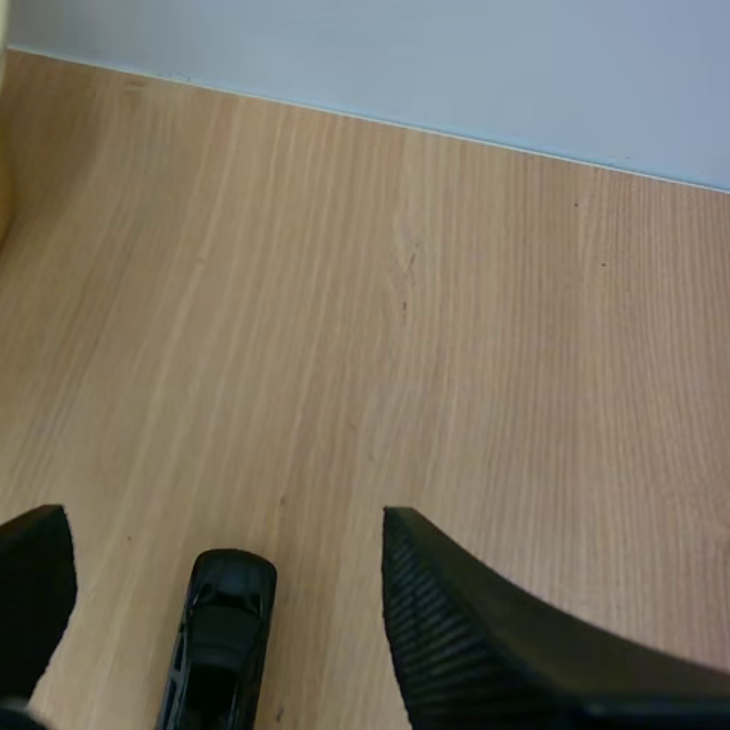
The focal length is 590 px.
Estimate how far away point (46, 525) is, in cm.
10.6
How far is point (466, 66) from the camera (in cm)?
24.5
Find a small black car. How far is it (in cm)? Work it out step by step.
Position in the image: (224, 630)
Edge pixels: (177, 635), (265, 653)
Apparent size = √((265 - 177)² + (653 - 635)²) = 90 px
Actual size ≈ 2.6 cm
Depth = focal length × actual size / apparent size = 590 × 2.6 / 90 = 17.0 cm
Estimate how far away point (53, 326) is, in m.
0.23
